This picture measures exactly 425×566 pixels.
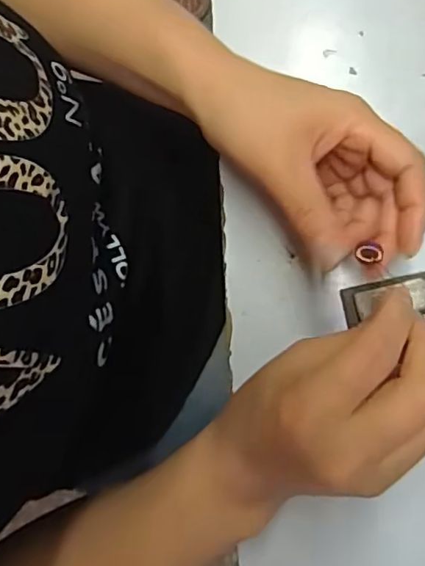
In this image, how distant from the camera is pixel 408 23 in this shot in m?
0.307

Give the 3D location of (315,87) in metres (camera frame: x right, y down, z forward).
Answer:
(0.049, -0.095, 0.235)

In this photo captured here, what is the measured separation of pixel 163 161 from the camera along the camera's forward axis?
0.406 m

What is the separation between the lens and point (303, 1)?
12.75 inches

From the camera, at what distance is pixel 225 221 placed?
0.333 metres

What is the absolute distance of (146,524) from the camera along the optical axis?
312 millimetres

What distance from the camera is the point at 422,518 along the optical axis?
31.7 cm

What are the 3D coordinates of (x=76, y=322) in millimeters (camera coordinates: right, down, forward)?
(-58, 13, 263)

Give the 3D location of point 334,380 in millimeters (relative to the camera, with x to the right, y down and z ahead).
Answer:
(52, 38, 224)

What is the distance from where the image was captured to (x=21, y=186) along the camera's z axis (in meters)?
0.220

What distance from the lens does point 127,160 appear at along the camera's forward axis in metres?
0.346

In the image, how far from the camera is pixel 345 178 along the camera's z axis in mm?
272
